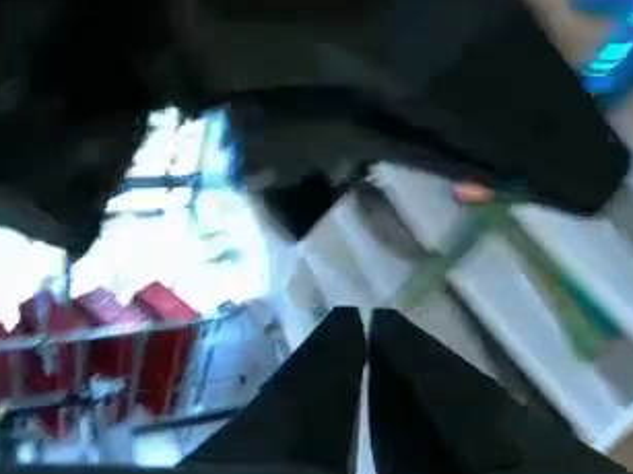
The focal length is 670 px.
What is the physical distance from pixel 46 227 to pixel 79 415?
314.0 centimetres

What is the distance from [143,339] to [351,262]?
3164mm

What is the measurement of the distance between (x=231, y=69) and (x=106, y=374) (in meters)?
3.568

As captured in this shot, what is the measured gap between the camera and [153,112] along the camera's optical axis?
152mm

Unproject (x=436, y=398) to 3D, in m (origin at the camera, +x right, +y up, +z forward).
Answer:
(0.013, -0.018, 0.073)

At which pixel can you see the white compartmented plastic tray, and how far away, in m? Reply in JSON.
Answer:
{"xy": [627, 291], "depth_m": 0.305}

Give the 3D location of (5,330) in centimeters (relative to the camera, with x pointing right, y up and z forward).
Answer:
(-150.6, -45.3, 318.9)

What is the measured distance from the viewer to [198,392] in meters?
3.548

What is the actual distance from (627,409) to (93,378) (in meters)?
3.360

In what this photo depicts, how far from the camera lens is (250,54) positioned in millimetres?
118

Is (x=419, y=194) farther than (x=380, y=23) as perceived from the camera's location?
Yes

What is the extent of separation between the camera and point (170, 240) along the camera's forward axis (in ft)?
12.524

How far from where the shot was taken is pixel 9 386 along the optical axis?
10.349ft

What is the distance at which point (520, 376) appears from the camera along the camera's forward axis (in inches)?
14.58

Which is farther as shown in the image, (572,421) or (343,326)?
(572,421)

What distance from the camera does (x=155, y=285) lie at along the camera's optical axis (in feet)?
12.119

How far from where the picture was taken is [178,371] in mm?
3579

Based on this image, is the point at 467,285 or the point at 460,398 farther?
the point at 467,285
